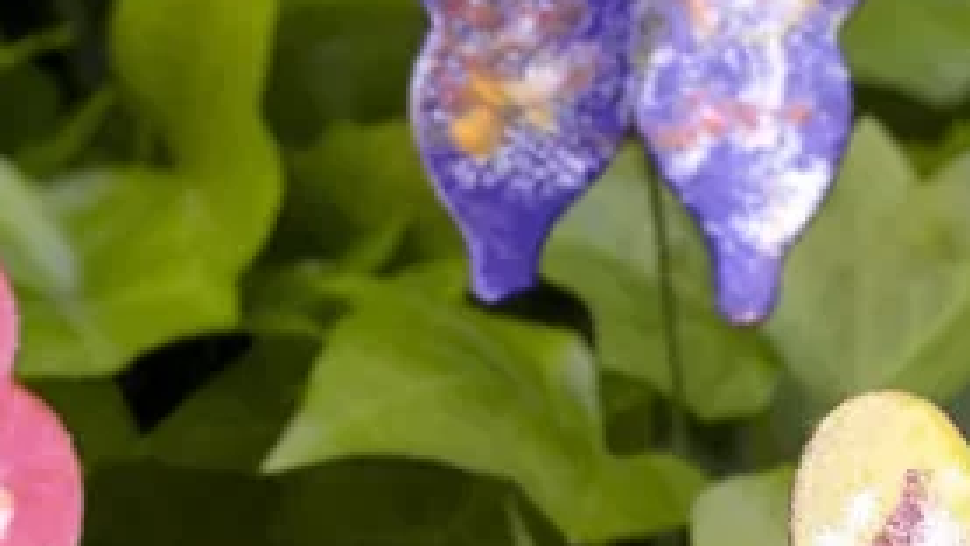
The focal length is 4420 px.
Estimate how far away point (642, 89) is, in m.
0.684
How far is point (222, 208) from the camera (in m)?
0.781
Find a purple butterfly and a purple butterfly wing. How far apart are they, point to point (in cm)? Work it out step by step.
Purple butterfly: pixel (628, 54), depth ≈ 68.5 cm
Purple butterfly wing: pixel (761, 50), depth ≈ 67.2 cm
Offset in the image plane ≈ 2.0 cm
Depth offset = 68.5 - 67.2 = 1.3 cm
Total distance = √(offset in the image plane² + depth offset²) = √(2.0² + 1.3²) = 2.4 cm
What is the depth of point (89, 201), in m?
0.805
